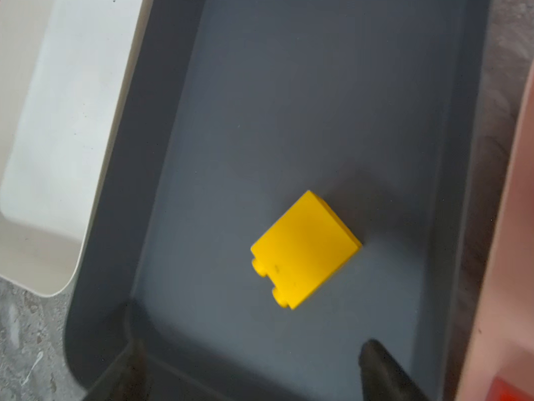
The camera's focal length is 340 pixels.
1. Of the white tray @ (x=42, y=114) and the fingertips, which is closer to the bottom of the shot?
The fingertips are closer to the bottom edge than the white tray @ (x=42, y=114).
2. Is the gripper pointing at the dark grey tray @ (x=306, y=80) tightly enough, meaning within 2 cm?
no
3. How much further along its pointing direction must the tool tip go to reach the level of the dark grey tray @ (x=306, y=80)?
The fingertips would come level with the dark grey tray @ (x=306, y=80) after a forward move of 14.2 cm.
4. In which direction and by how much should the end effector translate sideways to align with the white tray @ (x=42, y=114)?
To line the gripper up with the white tray @ (x=42, y=114), it needs to move 19.0 cm to the left.
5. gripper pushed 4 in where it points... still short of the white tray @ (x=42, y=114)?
yes
